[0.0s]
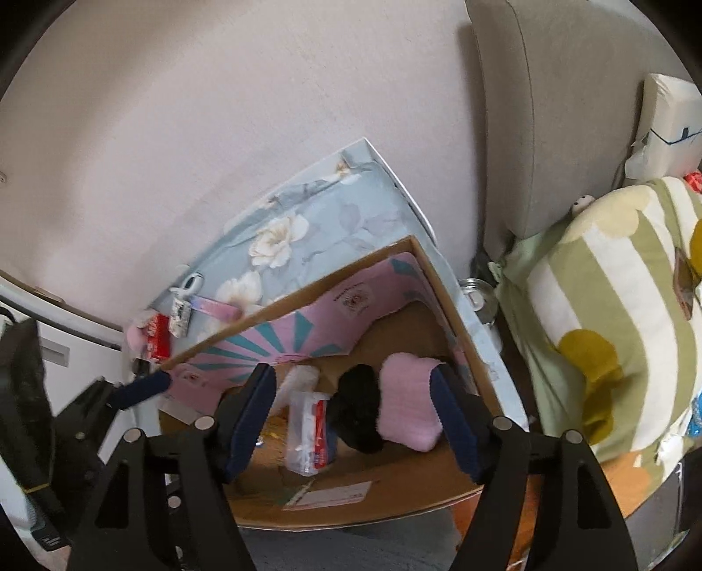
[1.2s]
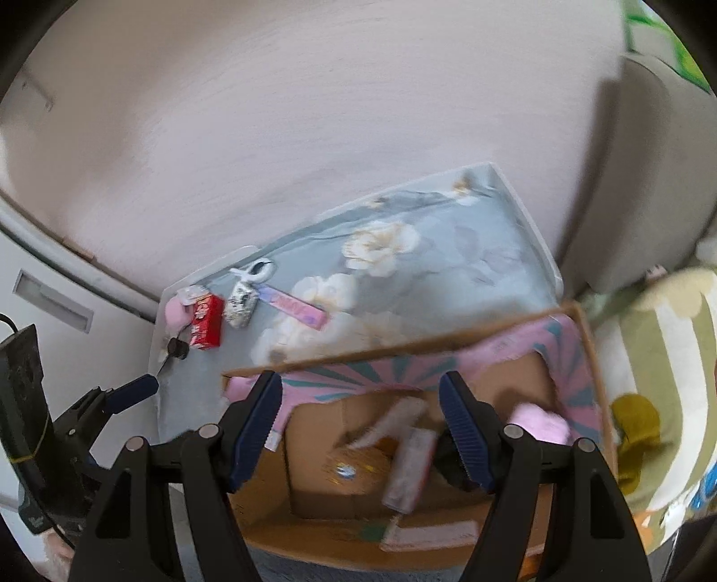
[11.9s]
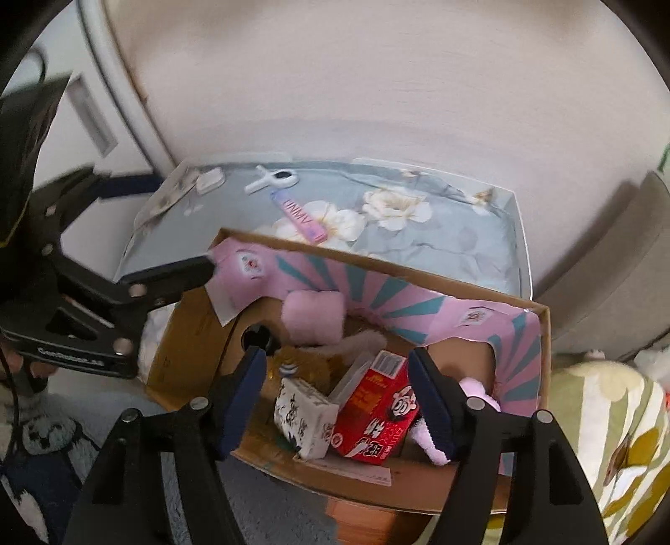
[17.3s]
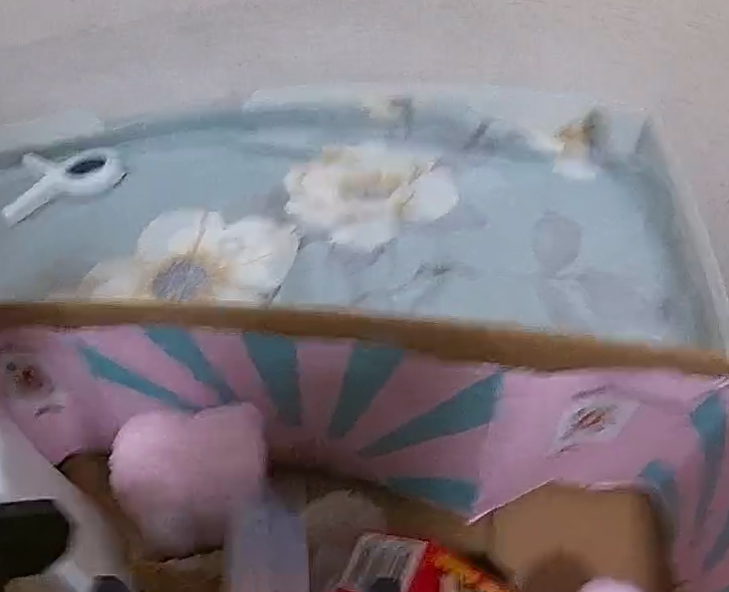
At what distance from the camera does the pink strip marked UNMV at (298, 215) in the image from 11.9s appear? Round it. Its depth is about 35cm.
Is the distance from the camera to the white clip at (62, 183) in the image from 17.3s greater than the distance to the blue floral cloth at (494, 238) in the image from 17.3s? Yes.
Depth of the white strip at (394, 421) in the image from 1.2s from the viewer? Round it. Somewhere near 25cm.
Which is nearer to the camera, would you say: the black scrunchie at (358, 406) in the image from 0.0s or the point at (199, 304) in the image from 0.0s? The black scrunchie at (358, 406) in the image from 0.0s sits closer.
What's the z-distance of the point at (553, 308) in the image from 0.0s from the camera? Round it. The depth is 32cm.
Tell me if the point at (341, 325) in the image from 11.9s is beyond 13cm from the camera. Yes.
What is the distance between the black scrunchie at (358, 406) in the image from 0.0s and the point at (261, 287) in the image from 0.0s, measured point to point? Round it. My estimate is 22cm.
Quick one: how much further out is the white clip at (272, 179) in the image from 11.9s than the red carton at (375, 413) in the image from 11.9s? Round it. Estimated 21cm.
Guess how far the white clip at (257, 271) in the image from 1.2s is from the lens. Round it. The white clip at (257, 271) in the image from 1.2s sits about 42cm away.
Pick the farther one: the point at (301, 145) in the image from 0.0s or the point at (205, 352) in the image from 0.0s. the point at (301, 145) in the image from 0.0s
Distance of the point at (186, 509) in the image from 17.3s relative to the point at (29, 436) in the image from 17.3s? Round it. Roughly 9cm.
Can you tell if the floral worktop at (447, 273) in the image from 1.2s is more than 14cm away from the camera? Yes.
